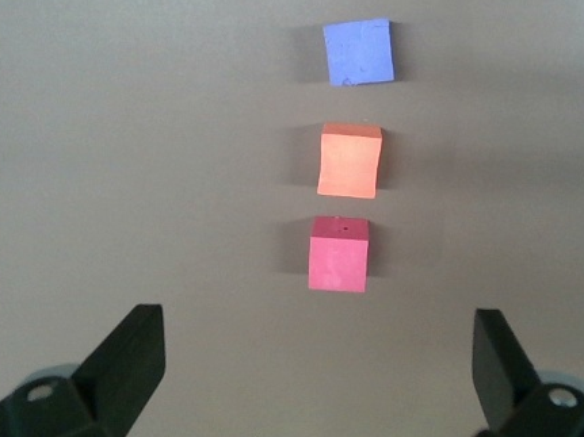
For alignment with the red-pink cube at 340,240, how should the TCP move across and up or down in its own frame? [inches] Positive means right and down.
(-0.1, 2.9)
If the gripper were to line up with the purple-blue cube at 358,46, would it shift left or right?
right
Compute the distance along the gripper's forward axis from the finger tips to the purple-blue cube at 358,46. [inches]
13.7
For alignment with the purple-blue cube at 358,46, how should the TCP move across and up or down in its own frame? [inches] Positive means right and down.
(0.6, -4.8)
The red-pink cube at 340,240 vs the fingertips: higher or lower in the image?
higher
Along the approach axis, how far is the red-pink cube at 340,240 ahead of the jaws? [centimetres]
37.2
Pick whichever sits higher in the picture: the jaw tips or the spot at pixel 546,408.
the jaw tips
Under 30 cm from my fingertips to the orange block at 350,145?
no
